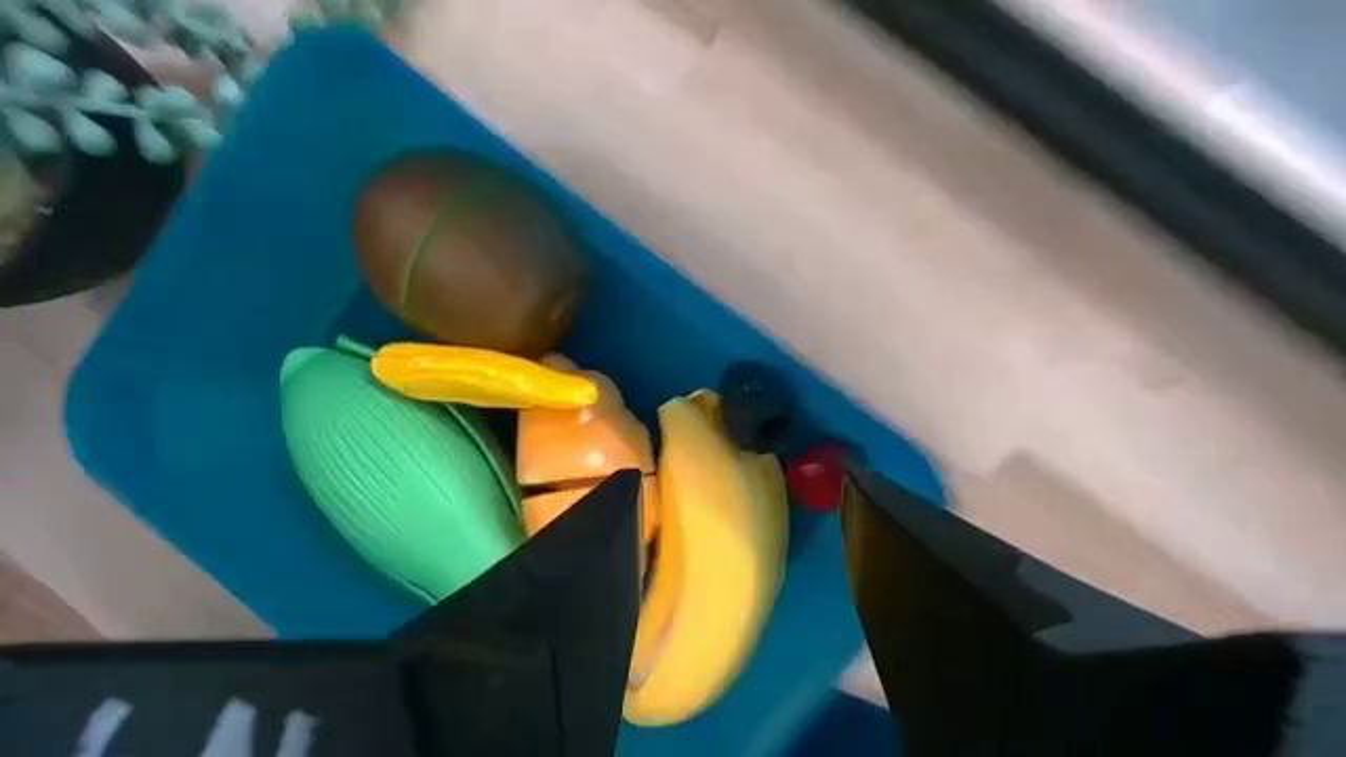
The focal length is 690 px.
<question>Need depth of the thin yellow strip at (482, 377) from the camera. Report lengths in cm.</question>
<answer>17.6 cm</answer>
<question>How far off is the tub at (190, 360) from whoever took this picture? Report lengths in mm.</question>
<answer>185 mm</answer>
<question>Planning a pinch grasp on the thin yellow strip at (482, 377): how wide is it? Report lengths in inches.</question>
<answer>0.6 in</answer>
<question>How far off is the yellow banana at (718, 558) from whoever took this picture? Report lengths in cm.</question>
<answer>18.3 cm</answer>
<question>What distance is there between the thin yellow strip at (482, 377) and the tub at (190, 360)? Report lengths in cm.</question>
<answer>8.4 cm</answer>
